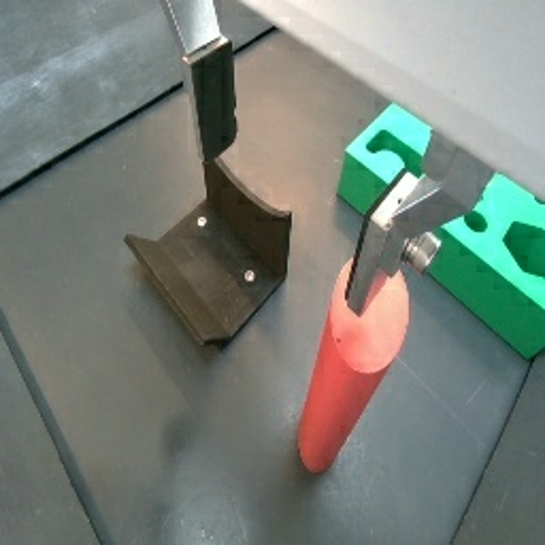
how far behind the point at 279,301, depth-wise, is the point at 182,171, in cm? No need to be exact. 8 cm
What's the range from the camera to the dark fixture at 213,260, in cm? No need to be exact. 34 cm
Depth of the point at 316,128 from the viewer, in cm? No need to be exact. 45 cm
the point at 218,501 or the point at 303,371 nearer to camera The point at 218,501
Where along the depth axis is the point at 514,333, counting from the camera, in cm? No need to be exact. 31 cm
Could you estimate how far the point at 111,73 is from the camera, in cm? No need to be exact. 44 cm
what's the real distance the point at 316,128 to the dark fixture at 213,260
Give it in cm. No need to be exact. 21 cm
